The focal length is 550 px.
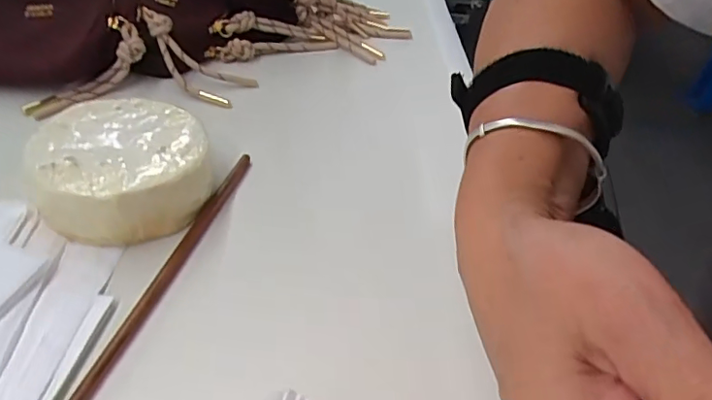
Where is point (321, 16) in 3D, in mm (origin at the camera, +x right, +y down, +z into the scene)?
(-31, -166, 499)

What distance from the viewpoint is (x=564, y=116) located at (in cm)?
23.4

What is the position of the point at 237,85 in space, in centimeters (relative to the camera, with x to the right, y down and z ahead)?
(-9.2, -8.8, 42.9)

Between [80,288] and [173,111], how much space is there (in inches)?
4.67

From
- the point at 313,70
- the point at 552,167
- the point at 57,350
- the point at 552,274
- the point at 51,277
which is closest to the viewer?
the point at 552,274

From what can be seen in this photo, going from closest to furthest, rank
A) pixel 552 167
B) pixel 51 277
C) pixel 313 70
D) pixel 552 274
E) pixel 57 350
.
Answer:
pixel 552 274 < pixel 552 167 < pixel 57 350 < pixel 51 277 < pixel 313 70

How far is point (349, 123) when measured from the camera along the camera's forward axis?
0.437 metres

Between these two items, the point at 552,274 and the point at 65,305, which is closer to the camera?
the point at 552,274

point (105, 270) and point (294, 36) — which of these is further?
point (294, 36)

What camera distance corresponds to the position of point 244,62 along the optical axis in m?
0.455

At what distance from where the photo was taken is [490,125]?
22.7 centimetres

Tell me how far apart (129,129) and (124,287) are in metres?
0.092

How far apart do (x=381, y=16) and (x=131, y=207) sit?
0.338 metres

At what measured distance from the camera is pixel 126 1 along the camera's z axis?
1.440 feet

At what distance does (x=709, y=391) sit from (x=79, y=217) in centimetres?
27.4

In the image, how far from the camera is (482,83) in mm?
263

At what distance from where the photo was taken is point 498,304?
16.6 cm

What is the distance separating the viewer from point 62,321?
0.252 meters

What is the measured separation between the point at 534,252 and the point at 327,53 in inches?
14.21

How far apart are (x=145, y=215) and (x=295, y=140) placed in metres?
0.158

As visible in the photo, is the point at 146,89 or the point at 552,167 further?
the point at 146,89

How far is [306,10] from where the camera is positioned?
1.615ft

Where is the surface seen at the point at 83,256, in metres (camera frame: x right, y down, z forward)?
(-0.143, 0.030, 0.290)
